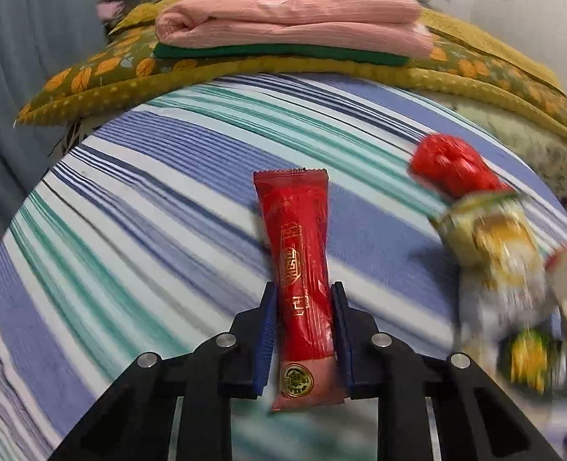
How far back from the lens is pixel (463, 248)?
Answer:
Estimated at 117 millimetres.
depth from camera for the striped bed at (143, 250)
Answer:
It's about 148 millimetres away.
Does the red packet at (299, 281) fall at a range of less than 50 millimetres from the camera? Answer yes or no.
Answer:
No.
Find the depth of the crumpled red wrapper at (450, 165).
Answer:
Maybe 165 millimetres.
